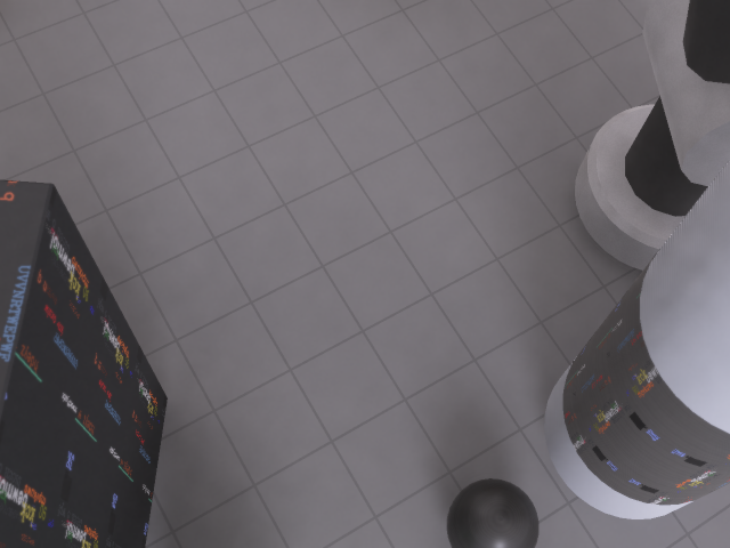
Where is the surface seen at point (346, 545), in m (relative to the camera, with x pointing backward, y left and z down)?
(-0.438, 0.009, 0.129)

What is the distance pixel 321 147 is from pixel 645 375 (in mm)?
261

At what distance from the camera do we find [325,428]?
0.461m

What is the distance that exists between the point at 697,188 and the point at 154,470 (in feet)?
0.982

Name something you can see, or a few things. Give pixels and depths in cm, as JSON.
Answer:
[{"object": "ball", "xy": [492, 516], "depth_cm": 40.4}]

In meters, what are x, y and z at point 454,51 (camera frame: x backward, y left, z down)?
(-0.560, -0.055, -0.136)

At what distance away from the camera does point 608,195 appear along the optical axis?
483 millimetres

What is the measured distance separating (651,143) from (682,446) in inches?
6.90

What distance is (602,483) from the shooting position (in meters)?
0.417

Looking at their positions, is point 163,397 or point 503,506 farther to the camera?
point 163,397

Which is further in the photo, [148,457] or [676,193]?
[676,193]

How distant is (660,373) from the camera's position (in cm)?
31.5

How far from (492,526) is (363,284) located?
150mm

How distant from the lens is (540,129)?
21.24 inches

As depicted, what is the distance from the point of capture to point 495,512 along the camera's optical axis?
40.5 cm

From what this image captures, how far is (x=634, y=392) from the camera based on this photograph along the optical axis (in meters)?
0.339

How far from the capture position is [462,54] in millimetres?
559
